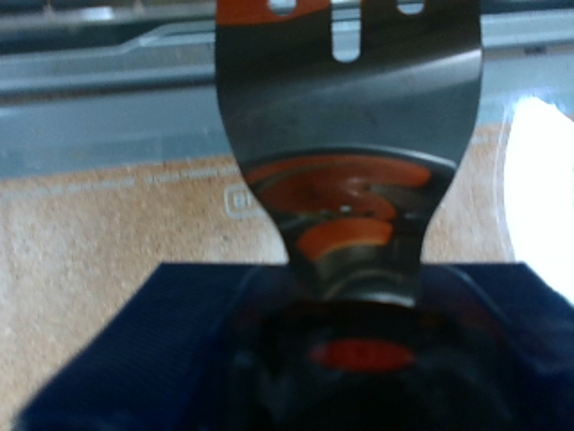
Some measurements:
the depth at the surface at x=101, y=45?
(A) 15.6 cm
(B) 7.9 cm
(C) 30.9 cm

A

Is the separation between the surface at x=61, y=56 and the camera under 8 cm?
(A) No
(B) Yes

A

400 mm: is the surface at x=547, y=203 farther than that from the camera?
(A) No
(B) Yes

A

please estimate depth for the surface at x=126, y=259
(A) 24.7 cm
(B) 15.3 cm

A

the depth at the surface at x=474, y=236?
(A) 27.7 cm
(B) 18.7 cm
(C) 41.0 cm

A

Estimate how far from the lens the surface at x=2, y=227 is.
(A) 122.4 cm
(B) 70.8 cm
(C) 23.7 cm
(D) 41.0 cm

C

